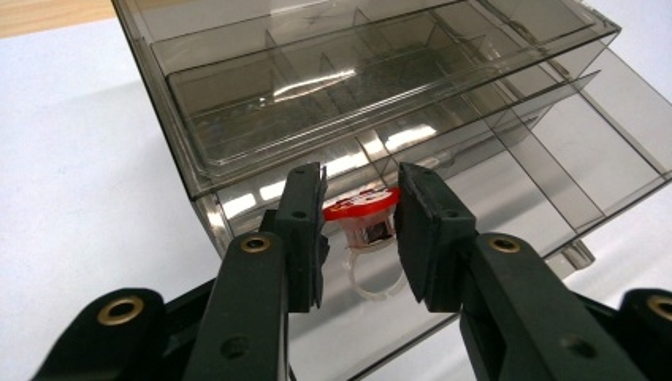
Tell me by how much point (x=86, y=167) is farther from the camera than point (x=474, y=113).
4 cm
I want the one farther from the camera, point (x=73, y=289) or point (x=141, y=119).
point (x=141, y=119)
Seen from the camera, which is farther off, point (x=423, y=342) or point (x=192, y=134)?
point (x=423, y=342)
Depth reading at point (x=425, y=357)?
19 cm
